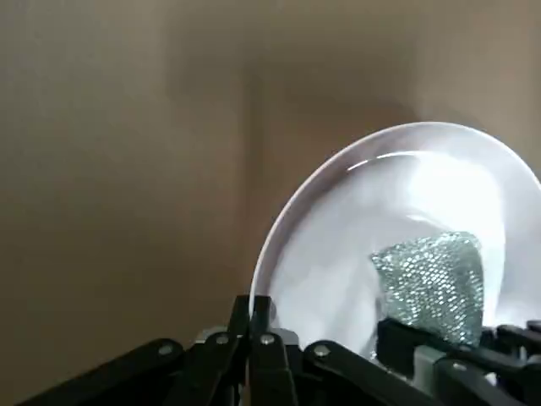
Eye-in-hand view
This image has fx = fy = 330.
State the gripper-frame displacement from the fingertips to the sponge at pixel (434, 276). (Unit: centimeters)
Answer:
9.5 cm right / 1.1 cm up / 2.2 cm forward.
What distance along the pointing axis separates the jaws from the plate at pixel (397, 203)? (Unit: centimeters)
Answer:
2.2 cm.
Is the plate at pixel (397, 203) located at the right of the gripper, in this picture?
Answer:
Yes.
